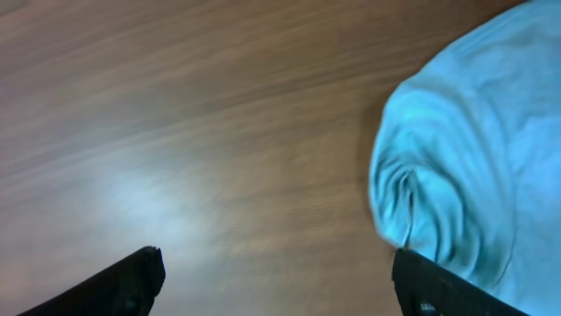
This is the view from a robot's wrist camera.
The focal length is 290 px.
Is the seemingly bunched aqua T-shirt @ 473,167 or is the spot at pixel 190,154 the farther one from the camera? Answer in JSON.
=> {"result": "spot at pixel 190,154"}
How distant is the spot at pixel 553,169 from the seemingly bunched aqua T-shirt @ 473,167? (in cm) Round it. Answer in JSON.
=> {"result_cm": 5}
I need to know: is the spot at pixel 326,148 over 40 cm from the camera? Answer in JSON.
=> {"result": false}
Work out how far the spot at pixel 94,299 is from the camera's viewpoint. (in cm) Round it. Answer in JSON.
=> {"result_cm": 6}
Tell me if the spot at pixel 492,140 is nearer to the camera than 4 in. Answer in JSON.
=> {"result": false}
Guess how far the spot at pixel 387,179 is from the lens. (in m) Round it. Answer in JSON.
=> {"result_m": 0.25}
